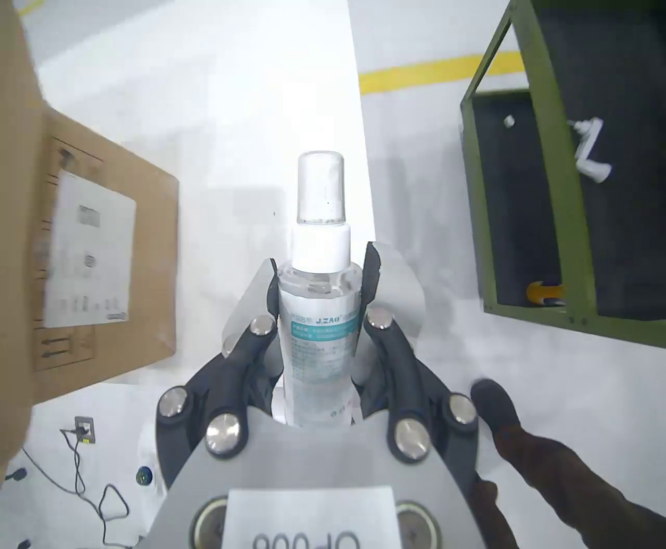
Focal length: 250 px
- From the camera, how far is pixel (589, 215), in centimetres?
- 39.0 cm from the camera.
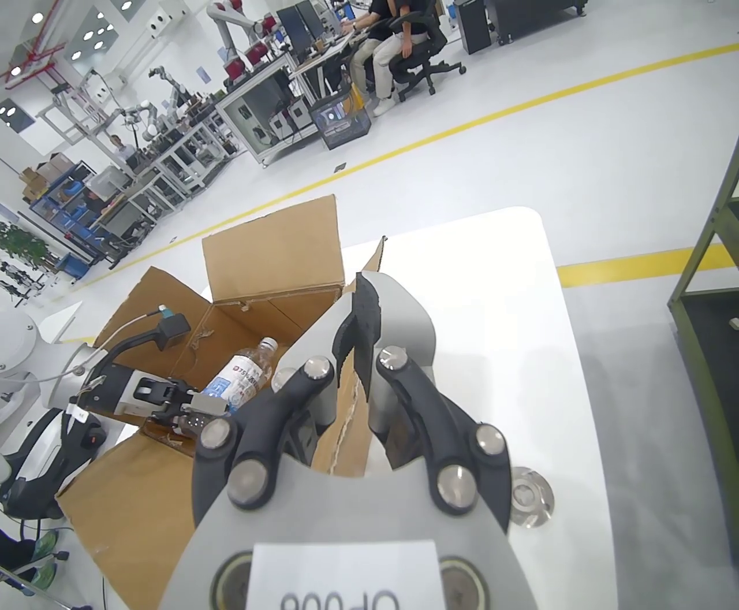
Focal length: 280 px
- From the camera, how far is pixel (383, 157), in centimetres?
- 221.0 cm from the camera.
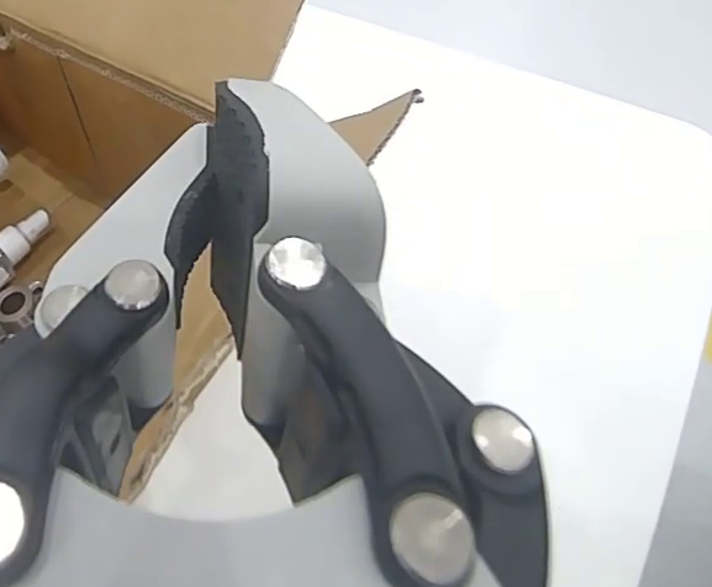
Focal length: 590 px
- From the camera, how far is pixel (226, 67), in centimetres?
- 29.0 cm from the camera.
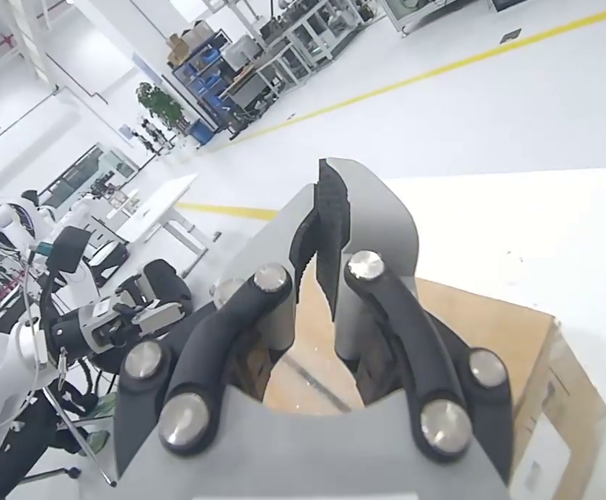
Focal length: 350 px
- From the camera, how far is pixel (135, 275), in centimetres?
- 49.9 cm from the camera.
